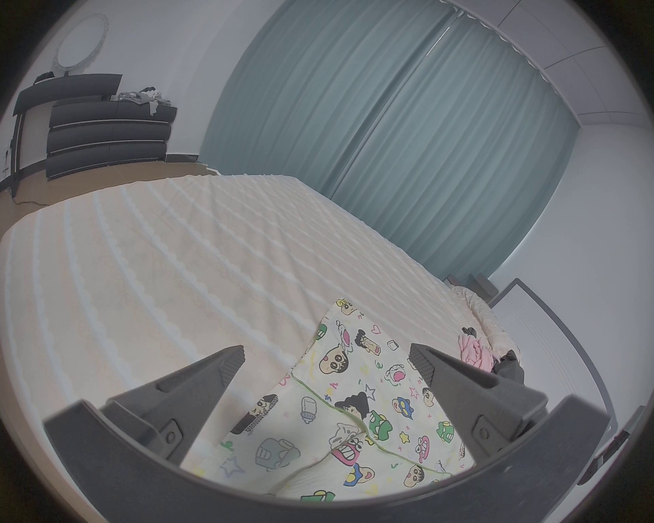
Q1. how far away is the surface at 374,384 from the surface at 343,418
[A] 3.5 in [B] 1.8 in [C] 0.9 in [D] 0.4 in
A1. [A] 3.5 in

Q2. Find the distance between the surface at 324,326 and the surface at 383,197.
[A] 50.9 in [B] 99.6 in
A2. [A] 50.9 in

Q3. Estimate the distance from the camera to the surface at 374,384.
[A] 19.8 in [B] 39.4 in [C] 10.0 in [D] 78.3 in
A3. [C] 10.0 in

Q4. What's the distance to the surface at 456,230 from the camera position?
[A] 176.7 in [B] 50.1 in [C] 76.3 in [D] 116.1 in
A4. [B] 50.1 in

Q5. Say whether the surface at 343,418 sits closer to the lens than the surface at 301,423 does.
[A] No [B] Yes
A5. [A] No

Q6. Give the depth of the surface at 383,197 relative to the camera.
[A] 52.5 in [B] 25.6 in
A6. [A] 52.5 in

Q7. Give the depth of the surface at 346,374 relative to the camera.
[A] 22.0 in [B] 9.7 in [C] 6.4 in [D] 14.6 in
A7. [B] 9.7 in

